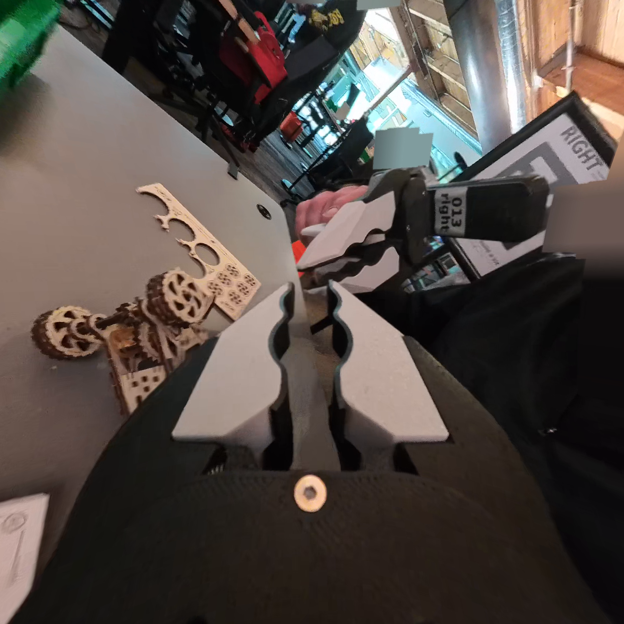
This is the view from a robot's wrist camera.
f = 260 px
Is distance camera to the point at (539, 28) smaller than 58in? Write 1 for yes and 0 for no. 0
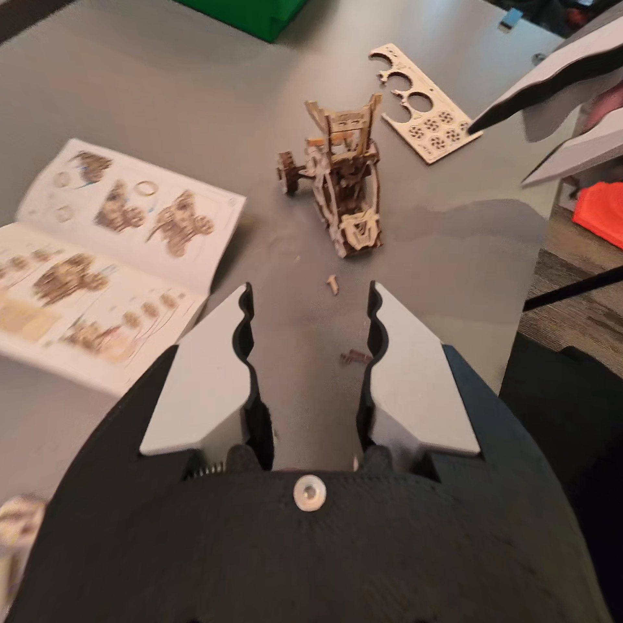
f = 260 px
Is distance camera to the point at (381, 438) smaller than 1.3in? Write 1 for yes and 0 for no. 0
